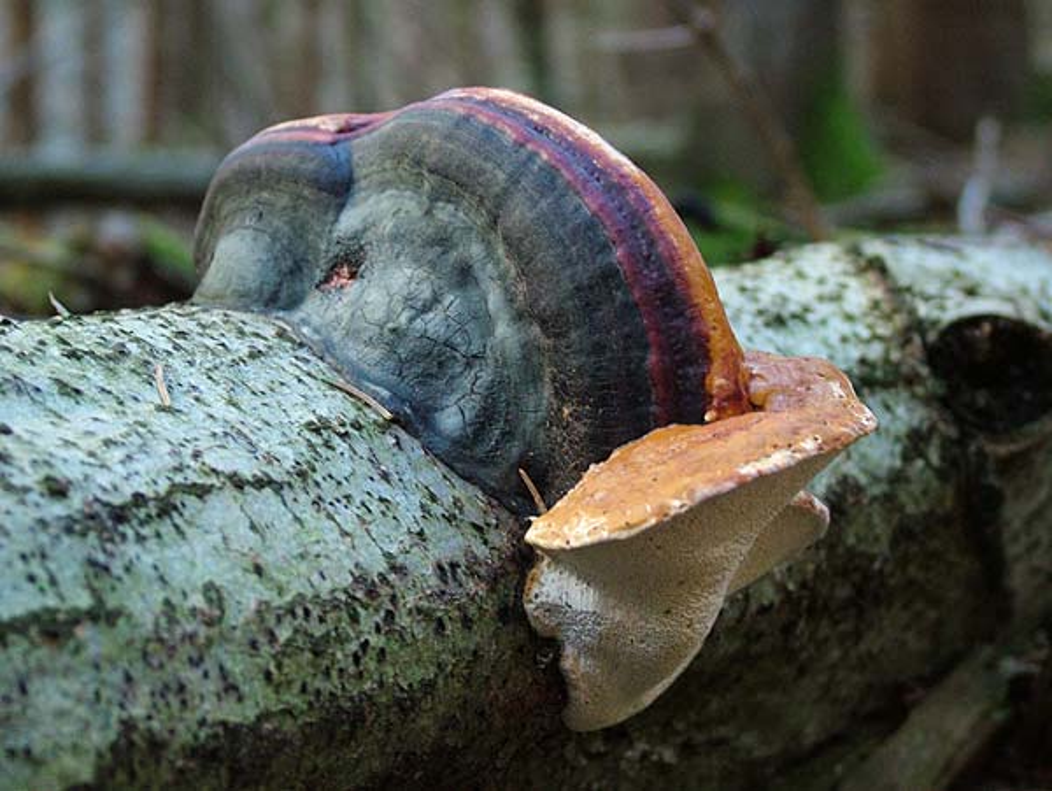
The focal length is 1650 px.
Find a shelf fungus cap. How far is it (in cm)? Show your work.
Location: (479, 277)
Edges: (216, 178), (742, 388)
Span in the image = sqrt((742 - 216)**2 + (388 - 178)**2) = 566 px
Real span ~ 15.2 cm
Depth = focal length * real span / span in the image = 1650 * 15.2 / 566 = 44.3 cm
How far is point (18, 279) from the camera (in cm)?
81.9
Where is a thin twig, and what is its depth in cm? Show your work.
Location: (980, 178)
Edges: (970, 234), (991, 116)
Span in the image = sqrt((991 - 970)**2 + (234 - 116)**2) = 120 px
Real span ~ 6.1 cm
Depth = focal length * real span / span in the image = 1650 * 6.1 / 120 = 83.9 cm
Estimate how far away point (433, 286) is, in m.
0.45
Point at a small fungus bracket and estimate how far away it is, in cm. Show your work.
Location: (682, 535)
Edges: (563, 672), (837, 370)
Span in the image = sqrt((837 - 563)**2 + (672 - 370)**2) = 408 px
Real span ~ 10.2 cm
Depth = focal length * real span / span in the image = 1650 * 10.2 / 408 = 41.2 cm
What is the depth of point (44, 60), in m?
1.19
